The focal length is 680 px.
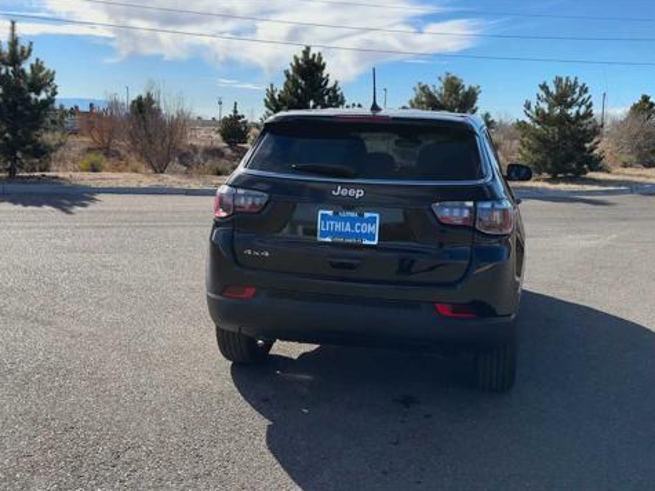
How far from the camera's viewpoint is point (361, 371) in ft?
14.8

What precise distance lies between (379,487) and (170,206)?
36.3 ft

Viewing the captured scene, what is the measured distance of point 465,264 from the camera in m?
3.49

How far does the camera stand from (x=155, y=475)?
10.2ft

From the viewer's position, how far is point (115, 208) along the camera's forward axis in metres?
12.6

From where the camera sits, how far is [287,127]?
3995 mm

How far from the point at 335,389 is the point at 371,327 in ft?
2.62

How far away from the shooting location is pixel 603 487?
308 centimetres

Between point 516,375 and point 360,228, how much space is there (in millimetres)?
1694

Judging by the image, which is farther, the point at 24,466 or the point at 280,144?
the point at 280,144

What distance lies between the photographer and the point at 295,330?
3688 millimetres

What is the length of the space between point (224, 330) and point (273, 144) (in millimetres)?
1193

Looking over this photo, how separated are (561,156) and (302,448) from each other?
67.1 ft

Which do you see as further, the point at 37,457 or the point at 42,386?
the point at 42,386

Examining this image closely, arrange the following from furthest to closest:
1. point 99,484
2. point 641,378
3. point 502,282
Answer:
point 641,378 → point 502,282 → point 99,484

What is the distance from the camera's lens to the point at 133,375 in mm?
4325

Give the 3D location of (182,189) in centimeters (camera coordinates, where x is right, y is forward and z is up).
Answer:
(-343, 1616, 132)

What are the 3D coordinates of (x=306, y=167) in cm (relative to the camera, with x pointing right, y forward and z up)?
(-11, 376, 43)

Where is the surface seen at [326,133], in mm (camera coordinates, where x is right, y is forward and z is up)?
(-7, 3918, 649)

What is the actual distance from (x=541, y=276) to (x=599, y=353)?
2700mm

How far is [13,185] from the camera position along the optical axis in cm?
1504

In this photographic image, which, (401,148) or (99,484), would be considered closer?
(99,484)

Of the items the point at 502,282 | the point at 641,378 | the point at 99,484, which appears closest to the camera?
the point at 99,484
